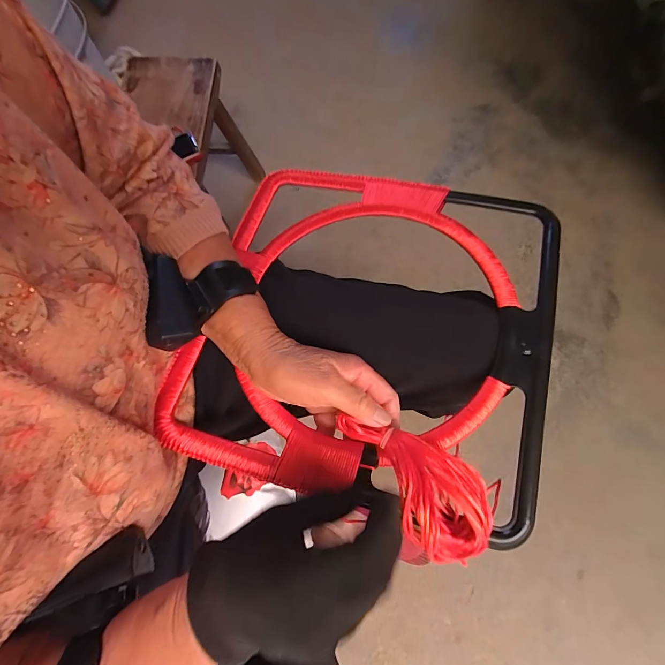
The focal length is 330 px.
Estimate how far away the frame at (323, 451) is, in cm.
32.5
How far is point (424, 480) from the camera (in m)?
0.239
